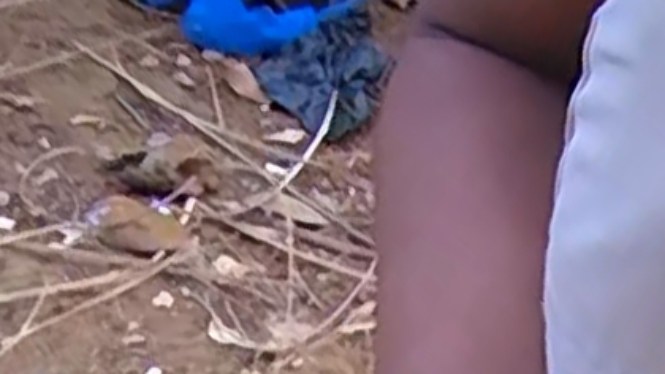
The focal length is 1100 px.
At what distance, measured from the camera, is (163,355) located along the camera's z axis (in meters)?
0.74

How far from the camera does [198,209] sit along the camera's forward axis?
880mm

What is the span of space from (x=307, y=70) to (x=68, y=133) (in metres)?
0.28

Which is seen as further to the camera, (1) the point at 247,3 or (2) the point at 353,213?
(1) the point at 247,3

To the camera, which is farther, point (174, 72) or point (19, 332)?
point (174, 72)

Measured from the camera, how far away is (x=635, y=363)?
0.763 feet

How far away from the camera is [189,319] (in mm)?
787

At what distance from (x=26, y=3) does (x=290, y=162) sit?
420 millimetres

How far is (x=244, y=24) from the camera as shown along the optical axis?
120.0cm

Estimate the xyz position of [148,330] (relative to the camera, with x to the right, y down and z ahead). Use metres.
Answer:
(-0.129, 0.100, 0.767)

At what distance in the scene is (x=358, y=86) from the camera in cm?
111.4

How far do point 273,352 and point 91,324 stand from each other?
131 millimetres

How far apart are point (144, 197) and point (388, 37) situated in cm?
53.9

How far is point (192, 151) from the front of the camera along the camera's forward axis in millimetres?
966

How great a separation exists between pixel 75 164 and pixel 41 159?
0.099 feet

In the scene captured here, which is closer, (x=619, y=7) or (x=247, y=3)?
(x=619, y=7)

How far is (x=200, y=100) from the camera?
1.12 meters

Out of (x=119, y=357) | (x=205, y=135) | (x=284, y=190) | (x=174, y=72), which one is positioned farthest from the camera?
(x=174, y=72)

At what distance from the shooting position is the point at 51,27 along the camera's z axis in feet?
3.89

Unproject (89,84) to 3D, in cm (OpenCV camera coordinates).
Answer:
(-24.2, -10.2, 108.7)

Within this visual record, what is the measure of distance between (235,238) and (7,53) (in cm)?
41.5

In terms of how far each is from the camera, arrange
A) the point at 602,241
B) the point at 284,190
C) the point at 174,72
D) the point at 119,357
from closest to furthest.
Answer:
the point at 602,241 → the point at 119,357 → the point at 284,190 → the point at 174,72

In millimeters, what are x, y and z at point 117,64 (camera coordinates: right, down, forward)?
(-216, -124, 1099)
